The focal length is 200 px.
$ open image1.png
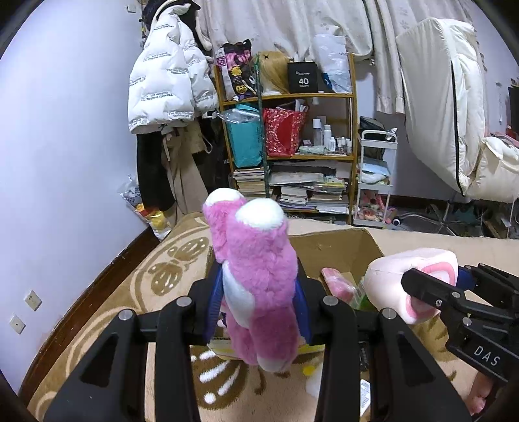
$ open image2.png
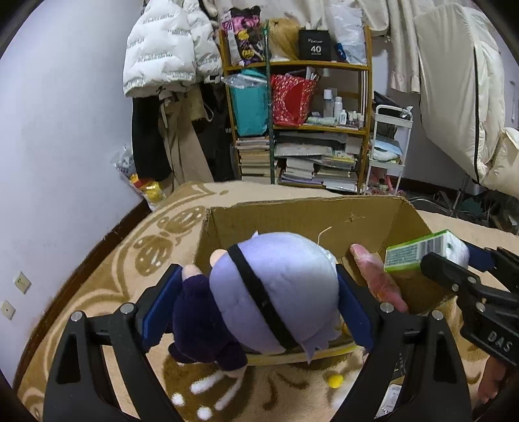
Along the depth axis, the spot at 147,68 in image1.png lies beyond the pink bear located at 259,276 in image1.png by twenty inches.
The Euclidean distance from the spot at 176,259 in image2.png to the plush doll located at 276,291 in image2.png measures eleven inches.
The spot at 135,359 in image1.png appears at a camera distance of two inches.
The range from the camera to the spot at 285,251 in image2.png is four inches.
